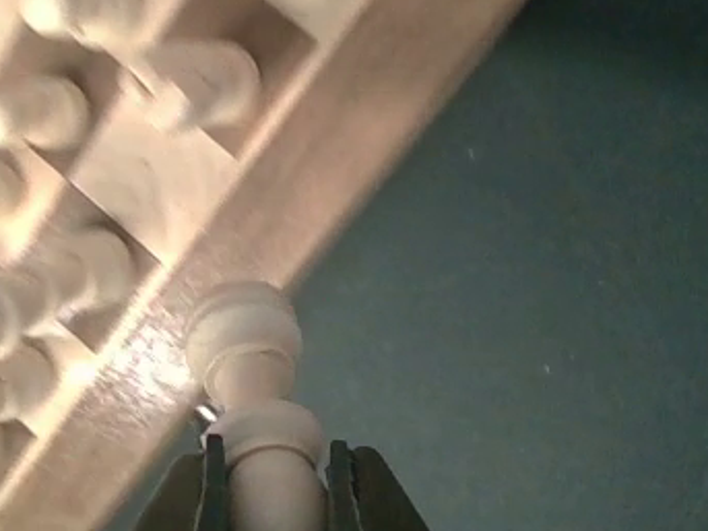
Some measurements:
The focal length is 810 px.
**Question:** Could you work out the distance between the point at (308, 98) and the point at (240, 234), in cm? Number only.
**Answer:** 3.3

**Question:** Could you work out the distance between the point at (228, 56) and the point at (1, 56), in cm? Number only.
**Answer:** 6.2

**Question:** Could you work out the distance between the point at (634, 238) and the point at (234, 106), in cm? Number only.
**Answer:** 9.0

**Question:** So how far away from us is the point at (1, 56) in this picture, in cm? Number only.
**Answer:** 17.7

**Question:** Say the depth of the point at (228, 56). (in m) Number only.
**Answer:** 0.155

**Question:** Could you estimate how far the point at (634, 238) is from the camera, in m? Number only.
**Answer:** 0.182

